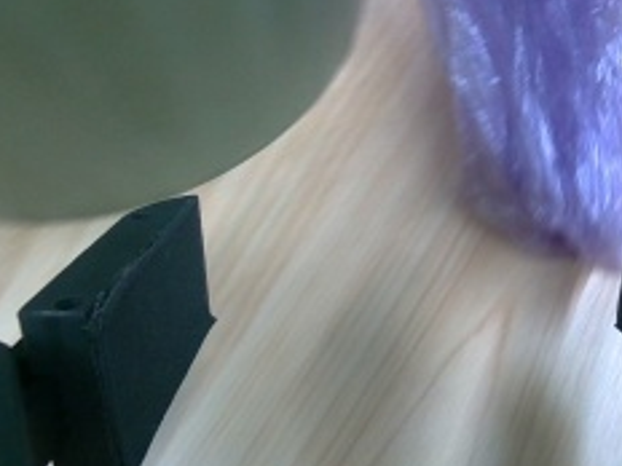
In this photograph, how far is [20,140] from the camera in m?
0.12

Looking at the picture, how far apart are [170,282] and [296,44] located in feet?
0.25

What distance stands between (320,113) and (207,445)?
8.8cm

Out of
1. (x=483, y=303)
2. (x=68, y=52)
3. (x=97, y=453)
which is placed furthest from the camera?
(x=483, y=303)

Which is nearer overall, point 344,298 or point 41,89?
point 41,89

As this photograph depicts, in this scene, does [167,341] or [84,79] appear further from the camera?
[84,79]

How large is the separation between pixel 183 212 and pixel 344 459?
0.197 ft

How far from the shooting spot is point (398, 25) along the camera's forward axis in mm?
174

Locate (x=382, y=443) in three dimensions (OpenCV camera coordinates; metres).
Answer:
(0.015, 0.043, 0.118)

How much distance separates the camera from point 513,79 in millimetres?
137

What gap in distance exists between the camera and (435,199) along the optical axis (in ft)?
0.47

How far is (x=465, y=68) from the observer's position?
138mm

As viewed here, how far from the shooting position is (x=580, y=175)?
0.425 feet

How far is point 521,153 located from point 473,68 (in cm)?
2.4

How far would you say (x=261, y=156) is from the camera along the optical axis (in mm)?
155

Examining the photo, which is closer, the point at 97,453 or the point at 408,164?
the point at 97,453

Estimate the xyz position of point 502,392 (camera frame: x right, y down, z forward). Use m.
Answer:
(0.040, 0.034, 0.119)

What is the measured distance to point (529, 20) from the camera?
0.461ft

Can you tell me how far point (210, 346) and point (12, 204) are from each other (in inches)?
2.39

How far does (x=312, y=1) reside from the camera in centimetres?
13.7

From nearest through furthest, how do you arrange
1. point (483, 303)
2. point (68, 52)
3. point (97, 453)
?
point (97, 453) < point (68, 52) < point (483, 303)

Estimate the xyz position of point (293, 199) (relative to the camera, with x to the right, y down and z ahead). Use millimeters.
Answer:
(-4, -9, 148)

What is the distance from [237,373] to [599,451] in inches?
3.02
